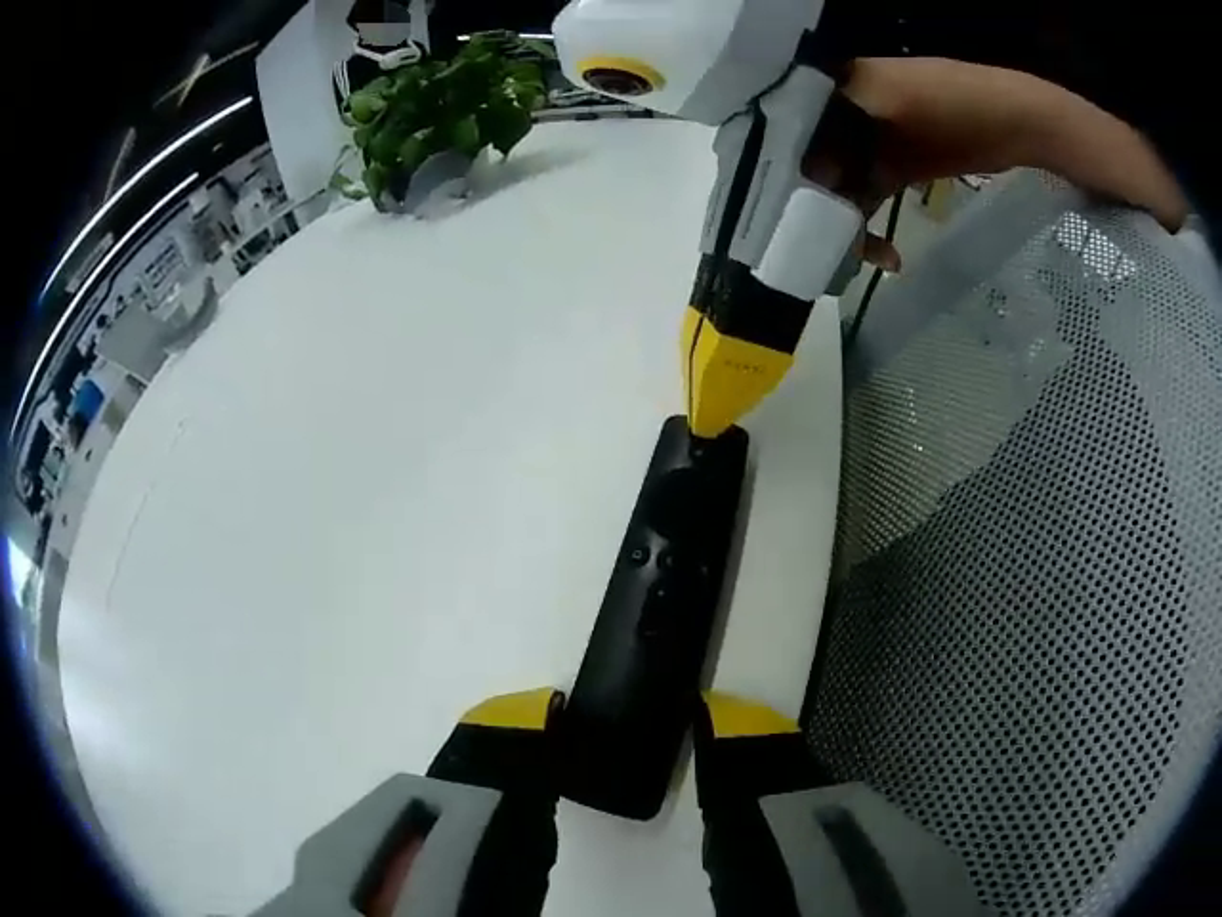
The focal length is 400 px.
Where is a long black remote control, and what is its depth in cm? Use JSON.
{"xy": [625, 717], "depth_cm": 10.0}
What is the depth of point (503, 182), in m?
0.451
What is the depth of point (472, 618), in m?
0.141
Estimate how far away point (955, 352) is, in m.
0.150
